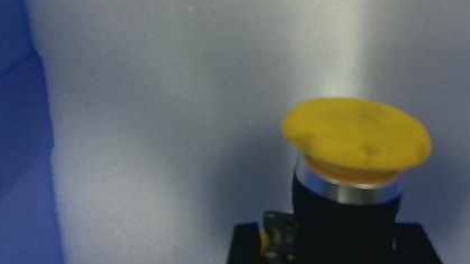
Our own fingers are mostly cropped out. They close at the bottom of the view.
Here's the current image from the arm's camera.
In the wrist camera view, aligning the jaws with the yellow button at (352, 138) takes a move of 6 millimeters to the right and 40 millimeters up.
